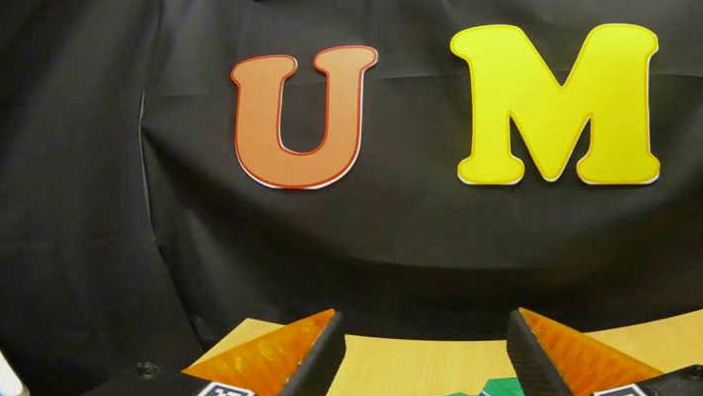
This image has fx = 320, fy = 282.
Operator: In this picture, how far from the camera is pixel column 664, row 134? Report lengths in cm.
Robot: 31.7cm
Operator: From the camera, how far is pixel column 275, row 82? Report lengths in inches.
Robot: 22.6in
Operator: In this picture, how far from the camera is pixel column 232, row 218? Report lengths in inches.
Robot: 25.5in
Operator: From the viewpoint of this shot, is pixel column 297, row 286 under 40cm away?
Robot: no
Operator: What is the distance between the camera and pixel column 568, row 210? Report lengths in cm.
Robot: 41.4cm
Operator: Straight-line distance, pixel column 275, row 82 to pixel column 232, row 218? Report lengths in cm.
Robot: 32.2cm
